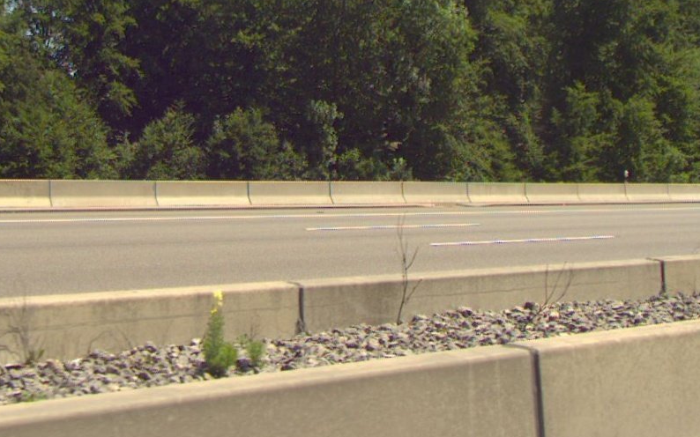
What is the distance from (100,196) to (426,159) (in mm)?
49047

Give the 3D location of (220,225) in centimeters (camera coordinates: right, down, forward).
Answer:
(-274, 14, 1836)

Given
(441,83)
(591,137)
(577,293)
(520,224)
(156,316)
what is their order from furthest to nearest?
(591,137), (441,83), (520,224), (577,293), (156,316)

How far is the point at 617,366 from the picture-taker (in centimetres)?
386

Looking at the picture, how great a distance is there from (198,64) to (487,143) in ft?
77.4

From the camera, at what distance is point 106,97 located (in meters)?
69.5

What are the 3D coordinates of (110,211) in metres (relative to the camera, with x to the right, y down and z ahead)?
(-6.04, -0.16, 21.45)

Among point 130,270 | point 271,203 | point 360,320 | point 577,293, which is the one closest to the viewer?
point 360,320

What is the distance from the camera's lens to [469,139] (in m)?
72.3

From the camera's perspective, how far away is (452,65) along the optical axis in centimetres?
7066

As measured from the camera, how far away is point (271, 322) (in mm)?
4828

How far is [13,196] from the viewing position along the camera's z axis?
2294cm

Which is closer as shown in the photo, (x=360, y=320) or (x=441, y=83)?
(x=360, y=320)

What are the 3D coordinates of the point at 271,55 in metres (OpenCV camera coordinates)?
(-6.88, -13.78, 76.15)

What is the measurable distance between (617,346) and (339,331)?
1444 millimetres

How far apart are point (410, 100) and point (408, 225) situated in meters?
52.1

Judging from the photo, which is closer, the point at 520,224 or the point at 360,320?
the point at 360,320

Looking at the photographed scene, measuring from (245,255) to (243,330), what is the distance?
27.9 ft

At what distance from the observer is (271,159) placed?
64334 mm

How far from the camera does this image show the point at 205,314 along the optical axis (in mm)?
4524

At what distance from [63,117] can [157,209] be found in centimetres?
3813

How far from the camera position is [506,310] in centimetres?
567

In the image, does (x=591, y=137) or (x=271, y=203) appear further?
(x=591, y=137)
